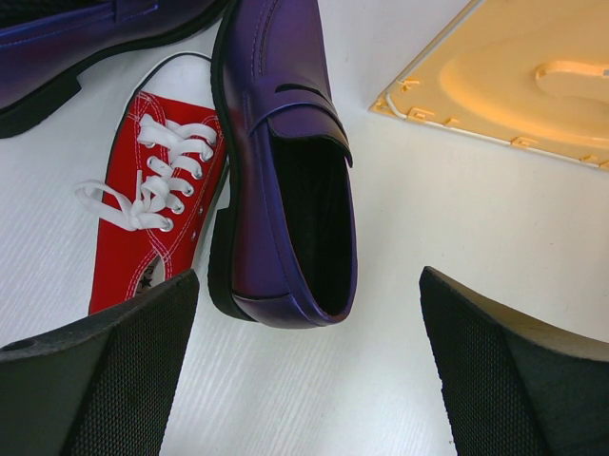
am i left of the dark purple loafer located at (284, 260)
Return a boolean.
False
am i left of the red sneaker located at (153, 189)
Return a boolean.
False
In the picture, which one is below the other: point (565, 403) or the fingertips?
Point (565, 403).
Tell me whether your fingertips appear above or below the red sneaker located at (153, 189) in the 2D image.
Below.
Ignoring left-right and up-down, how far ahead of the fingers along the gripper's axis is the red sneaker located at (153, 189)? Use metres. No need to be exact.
Roughly 0.09 metres.
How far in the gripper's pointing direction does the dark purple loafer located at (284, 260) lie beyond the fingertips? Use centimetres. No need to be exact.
Roughly 5 centimetres.
